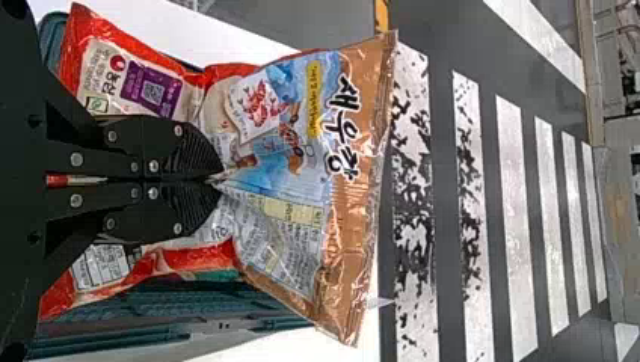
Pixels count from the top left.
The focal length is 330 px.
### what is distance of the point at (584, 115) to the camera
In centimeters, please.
Looks like 487.0 centimeters.

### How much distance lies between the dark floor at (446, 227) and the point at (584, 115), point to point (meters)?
It comes to 4.357 meters.

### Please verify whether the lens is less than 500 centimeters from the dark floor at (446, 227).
Yes.

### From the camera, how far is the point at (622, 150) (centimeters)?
The depth is 582.2 centimeters.

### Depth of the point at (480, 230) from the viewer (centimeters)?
Depth: 245.2 centimeters.

